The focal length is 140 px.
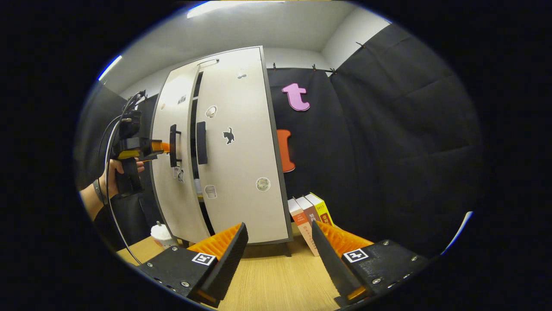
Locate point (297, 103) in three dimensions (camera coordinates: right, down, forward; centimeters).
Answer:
(15.4, -45.8, 92.1)

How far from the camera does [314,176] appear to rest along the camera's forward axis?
88.4cm

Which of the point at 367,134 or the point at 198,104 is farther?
the point at 367,134

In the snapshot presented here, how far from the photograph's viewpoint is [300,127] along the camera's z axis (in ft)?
2.99

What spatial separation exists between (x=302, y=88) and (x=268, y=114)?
73.3cm

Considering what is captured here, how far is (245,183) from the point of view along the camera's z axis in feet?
1.33

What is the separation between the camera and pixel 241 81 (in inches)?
17.43

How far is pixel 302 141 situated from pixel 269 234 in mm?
687

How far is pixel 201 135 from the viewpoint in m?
0.36

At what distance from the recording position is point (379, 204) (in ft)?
2.11

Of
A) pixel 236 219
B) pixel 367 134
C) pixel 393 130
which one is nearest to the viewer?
pixel 236 219

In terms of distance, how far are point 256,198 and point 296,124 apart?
2.227ft

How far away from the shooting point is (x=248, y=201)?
15.87 inches

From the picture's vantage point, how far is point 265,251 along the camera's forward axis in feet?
1.58

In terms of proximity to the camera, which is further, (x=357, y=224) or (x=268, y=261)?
(x=357, y=224)

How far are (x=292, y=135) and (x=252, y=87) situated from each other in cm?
51.9

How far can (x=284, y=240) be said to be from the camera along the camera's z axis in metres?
0.41

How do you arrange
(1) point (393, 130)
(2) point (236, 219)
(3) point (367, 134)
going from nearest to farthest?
(2) point (236, 219), (1) point (393, 130), (3) point (367, 134)

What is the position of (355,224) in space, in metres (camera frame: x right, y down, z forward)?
(0.593, 0.559, 0.800)

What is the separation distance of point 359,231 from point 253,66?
1.31 metres

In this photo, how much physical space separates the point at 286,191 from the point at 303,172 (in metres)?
0.18

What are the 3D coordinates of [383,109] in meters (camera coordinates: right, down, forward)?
(0.633, -0.333, 0.585)

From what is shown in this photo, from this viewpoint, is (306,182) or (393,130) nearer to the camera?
(393,130)
